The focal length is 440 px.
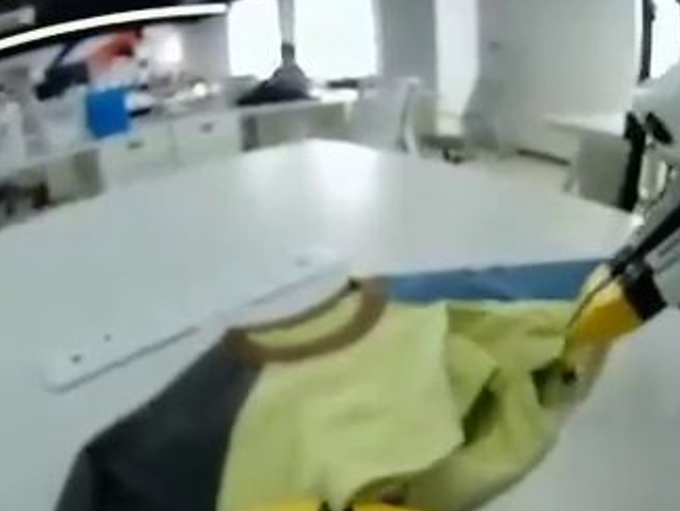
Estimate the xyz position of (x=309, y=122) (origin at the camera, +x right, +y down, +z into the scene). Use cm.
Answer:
(-19.2, -87.7, 281.1)

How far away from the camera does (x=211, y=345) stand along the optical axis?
0.313m

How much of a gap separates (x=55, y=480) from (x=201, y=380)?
0.117m

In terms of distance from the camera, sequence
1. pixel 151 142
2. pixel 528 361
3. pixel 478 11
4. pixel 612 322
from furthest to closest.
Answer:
pixel 478 11, pixel 151 142, pixel 528 361, pixel 612 322

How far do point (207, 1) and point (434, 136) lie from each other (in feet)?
15.664

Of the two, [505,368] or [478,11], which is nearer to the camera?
[505,368]

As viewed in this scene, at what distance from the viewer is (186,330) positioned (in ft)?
1.090

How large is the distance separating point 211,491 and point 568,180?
2194mm

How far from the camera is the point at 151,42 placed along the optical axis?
5.316 meters

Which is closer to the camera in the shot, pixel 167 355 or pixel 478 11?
pixel 167 355

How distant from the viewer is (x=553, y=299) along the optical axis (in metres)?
0.353

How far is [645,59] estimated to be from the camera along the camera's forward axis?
663 mm

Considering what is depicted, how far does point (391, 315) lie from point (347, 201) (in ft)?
1.036

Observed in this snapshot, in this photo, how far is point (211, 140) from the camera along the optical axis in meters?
2.242

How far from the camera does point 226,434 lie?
0.742 feet

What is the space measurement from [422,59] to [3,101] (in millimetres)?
5113

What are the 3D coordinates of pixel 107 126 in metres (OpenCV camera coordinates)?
(-1.156, -0.688, 1.960)

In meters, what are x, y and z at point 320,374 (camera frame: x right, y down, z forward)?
(-0.012, 0.074, 0.269)

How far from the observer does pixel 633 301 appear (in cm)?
19.7

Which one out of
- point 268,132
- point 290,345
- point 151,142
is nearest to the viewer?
point 290,345

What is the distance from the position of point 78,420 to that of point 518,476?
26.6cm

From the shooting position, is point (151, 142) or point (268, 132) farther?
point (268, 132)

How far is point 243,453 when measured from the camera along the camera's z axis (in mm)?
210
